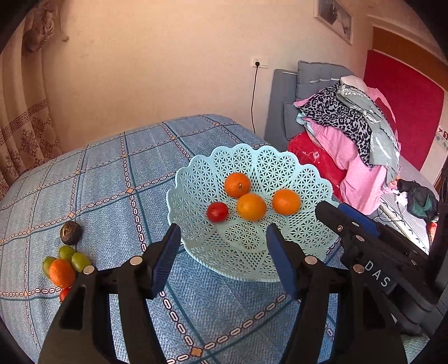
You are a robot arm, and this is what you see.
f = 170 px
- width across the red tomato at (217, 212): 29 millimeters
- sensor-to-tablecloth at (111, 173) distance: 295 millimeters
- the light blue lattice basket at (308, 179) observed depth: 241 millimeters
